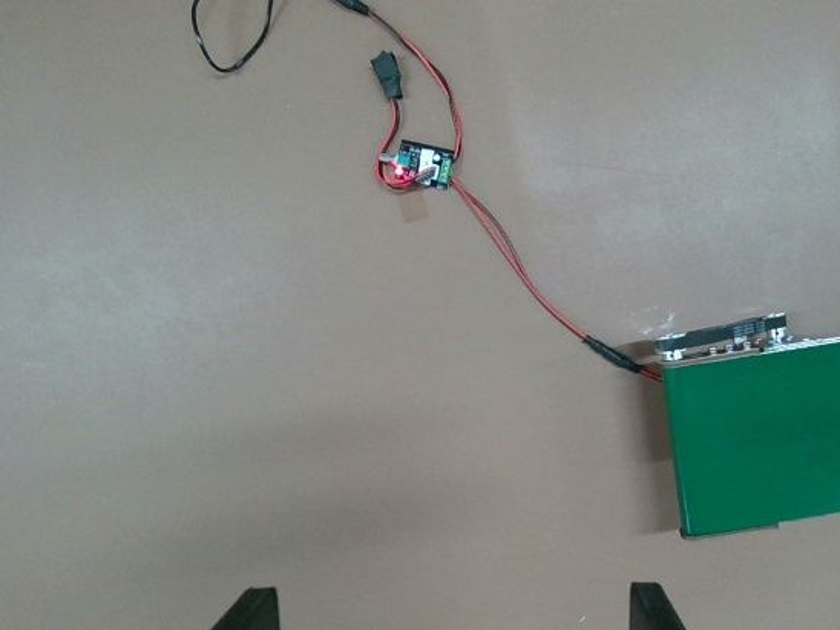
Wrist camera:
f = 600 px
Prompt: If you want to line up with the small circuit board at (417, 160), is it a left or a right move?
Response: Left

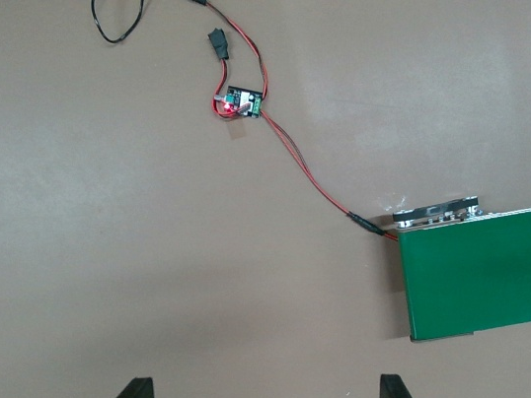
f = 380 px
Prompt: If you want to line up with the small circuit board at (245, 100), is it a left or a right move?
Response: Left

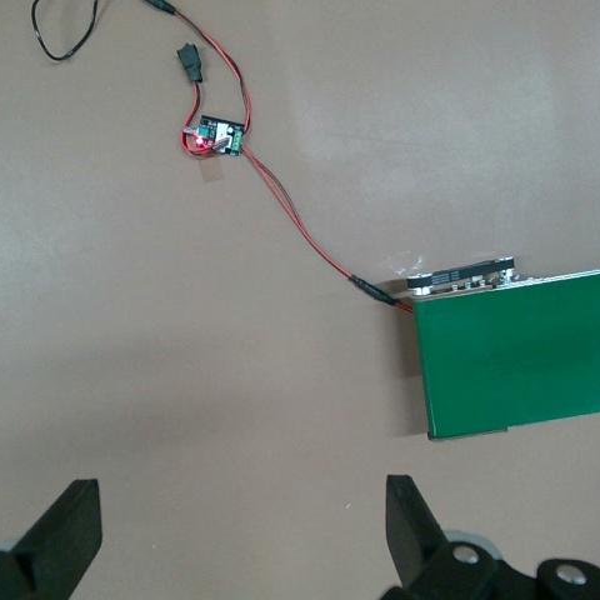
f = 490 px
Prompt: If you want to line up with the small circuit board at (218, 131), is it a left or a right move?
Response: Left

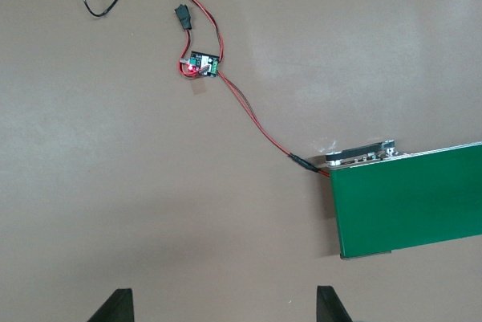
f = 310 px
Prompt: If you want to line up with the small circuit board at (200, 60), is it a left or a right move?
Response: Left

